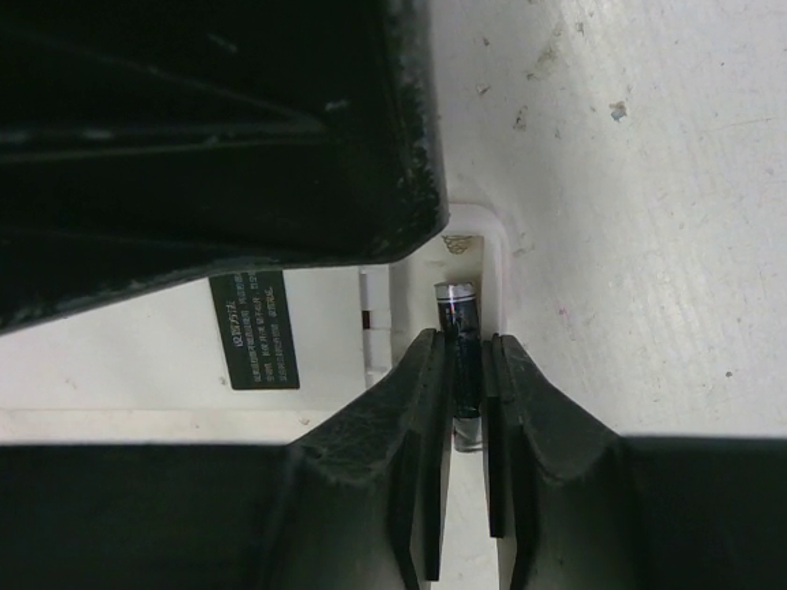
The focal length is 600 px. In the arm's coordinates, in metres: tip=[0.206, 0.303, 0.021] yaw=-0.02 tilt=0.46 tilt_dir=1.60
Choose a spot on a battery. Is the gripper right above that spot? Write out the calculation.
Battery: at (456, 297)
Going straight down, the gripper lands at: (466, 345)
Gap right in the picture ≈ -0.002 m
Gap up in the picture ≈ 0.016 m
Picture right, in the arm's axes = (cos(yaw), sin(yaw)) = (cos(-0.02), sin(-0.02)) = (1.000, -0.020)
Picture up, in the arm's axes = (-sin(yaw), cos(yaw)) = (0.020, 1.000)
Move = gap right × picture right + gap up × picture up = -0.002 × (1.000, -0.020) + 0.016 × (0.020, 1.000) = (-0.002, 0.016) m
Target = tip + move = (0.206, 0.303) + (-0.002, 0.016) = (0.204, 0.319) m
Distance to move = √((-0.002)² + 0.016²) = 0.016 m
Lined up (within 0.02 m)? 0.016 < 0.02, so yes
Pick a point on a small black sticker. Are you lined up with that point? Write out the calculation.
Small black sticker: at (251, 311)
Going straight down, the gripper lands at: (466, 345)
Gap right in the picture ≈ -0.050 m
Gap up in the picture ≈ 0.013 m
Picture right, in the arm's axes = (cos(yaw), sin(yaw)) = (cos(-0.02), sin(-0.02)) = (1.000, -0.020)
Picture up, in the arm's axes = (-sin(yaw), cos(yaw)) = (0.020, 1.000)
Move = gap right × picture right + gap up × picture up = -0.050 × (1.000, -0.020) + 0.013 × (0.020, 1.000) = (-0.050, 0.014) m
Target = tip + move = (0.206, 0.303) + (-0.050, 0.014) = (0.156, 0.317) m
Distance to move = √((-0.050)² + 0.014²) = 0.052 m
Lined up (within 0.02 m)? 0.052 ≥ 0.02, so no
